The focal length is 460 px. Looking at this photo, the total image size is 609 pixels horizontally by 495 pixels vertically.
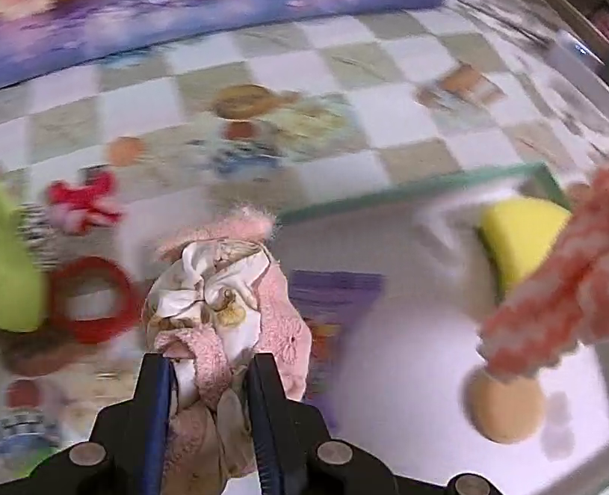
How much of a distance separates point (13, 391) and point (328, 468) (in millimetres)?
242

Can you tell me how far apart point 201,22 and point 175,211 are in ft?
0.668

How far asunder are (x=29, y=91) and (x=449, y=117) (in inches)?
14.85

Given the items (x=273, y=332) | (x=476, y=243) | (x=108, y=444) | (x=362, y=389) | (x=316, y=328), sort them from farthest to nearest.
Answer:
(x=476, y=243), (x=362, y=389), (x=316, y=328), (x=273, y=332), (x=108, y=444)

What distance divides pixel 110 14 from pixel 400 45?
273 millimetres

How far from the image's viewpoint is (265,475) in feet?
0.268

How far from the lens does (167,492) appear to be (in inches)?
4.10

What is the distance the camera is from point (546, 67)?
434mm

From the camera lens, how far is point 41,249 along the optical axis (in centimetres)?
27.9

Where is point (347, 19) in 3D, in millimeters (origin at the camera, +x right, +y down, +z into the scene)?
(52, -227, 423)

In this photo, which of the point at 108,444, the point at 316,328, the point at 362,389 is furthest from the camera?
the point at 362,389

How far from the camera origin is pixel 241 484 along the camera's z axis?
223 millimetres

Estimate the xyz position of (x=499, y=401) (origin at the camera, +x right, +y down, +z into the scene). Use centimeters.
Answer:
(12.0, 8.9, 24.6)

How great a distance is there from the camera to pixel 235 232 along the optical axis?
0.144 meters

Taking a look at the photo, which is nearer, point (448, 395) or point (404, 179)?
point (448, 395)

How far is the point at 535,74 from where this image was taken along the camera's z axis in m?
0.423

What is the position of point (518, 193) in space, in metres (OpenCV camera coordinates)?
(0.174, -0.042, 0.338)

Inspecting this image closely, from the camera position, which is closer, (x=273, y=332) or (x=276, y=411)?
(x=276, y=411)

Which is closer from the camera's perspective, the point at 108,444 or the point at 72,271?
the point at 108,444

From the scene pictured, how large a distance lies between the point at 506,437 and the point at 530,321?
0.373 feet

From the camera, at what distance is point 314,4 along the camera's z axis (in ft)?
1.348

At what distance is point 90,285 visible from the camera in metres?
0.269

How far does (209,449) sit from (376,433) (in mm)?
159
